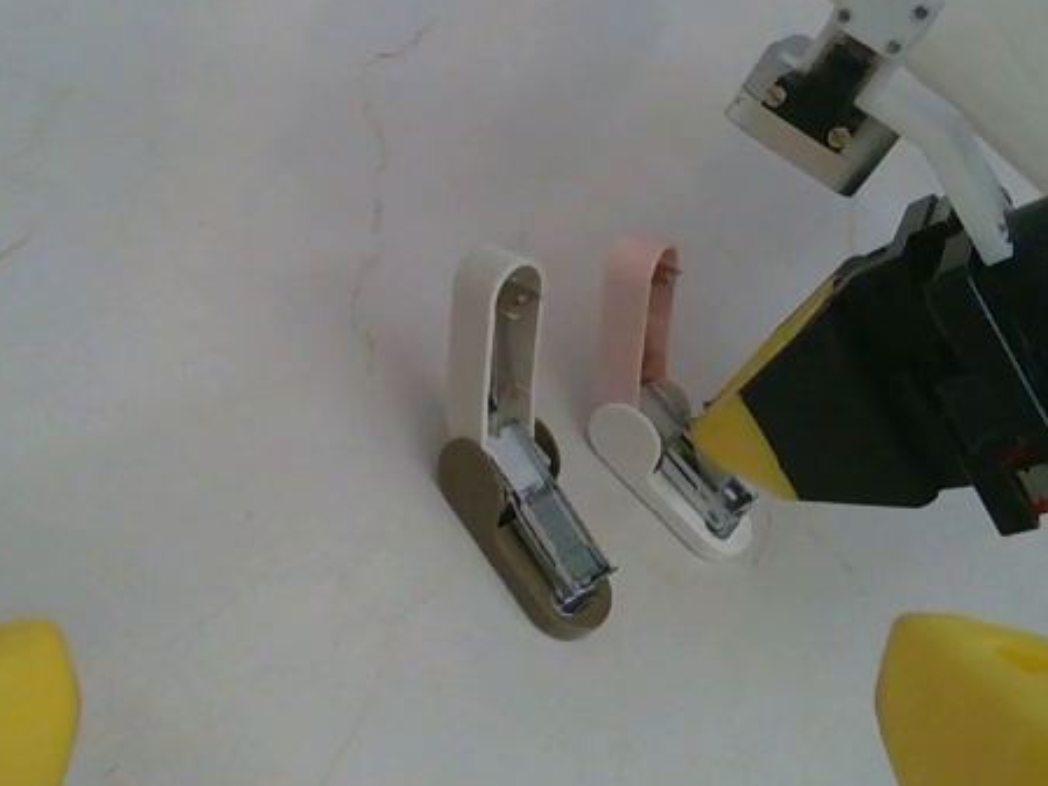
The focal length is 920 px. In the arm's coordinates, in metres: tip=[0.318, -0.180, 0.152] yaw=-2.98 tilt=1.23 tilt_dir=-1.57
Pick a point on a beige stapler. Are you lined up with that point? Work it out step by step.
Beige stapler: pixel (516, 476)
Going straight down, the gripper lands: below the picture
Offset right in the picture ≈ 0.064 m
Offset up in the picture ≈ 0.109 m
Picture right, in the arm's axes = (cos(yaw), sin(yaw)) = (cos(-2.98), sin(-2.98)) = (-0.987, -0.161)
Picture up, in the arm's axes = (-sin(yaw), cos(yaw)) = (0.161, -0.987)
Move = offset right · picture right + offset up · picture up = 0.064 · (-0.987, -0.161) + 0.109 · (0.161, -0.987) = (-0.046, -0.118) m
Goal = tip + move = (0.318, -0.180) + (-0.046, -0.118) = (0.272, -0.298) m
Distance to move = √((-0.046)² + (-0.118)²) = 0.127 m
Lined up (within 0.02 m)? 0.127 ≥ 0.02, so no
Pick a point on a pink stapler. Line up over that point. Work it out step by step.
Pink stapler: pixel (661, 430)
Going straight down, the gripper lands: below the picture
Offset right in the picture ≈ 0.119 m
Offset up in the picture ≈ 0.142 m
Picture right, in the arm's axes = (cos(yaw), sin(yaw)) = (cos(-2.98), sin(-2.98)) = (-0.987, -0.161)
Picture up, in the arm's axes = (-sin(yaw), cos(yaw)) = (0.161, -0.987)
Move = offset right · picture right + offset up · picture up = 0.119 · (-0.987, -0.161) + 0.142 · (0.161, -0.987) = (-0.095, -0.159) m
Goal = tip + move = (0.318, -0.180) + (-0.095, -0.159) = (0.223, -0.339) m
Distance to move = √((-0.095)² + (-0.159)²) = 0.185 m
Lined up before the move (within 0.02 m)? 0.185 ≥ 0.02, so no
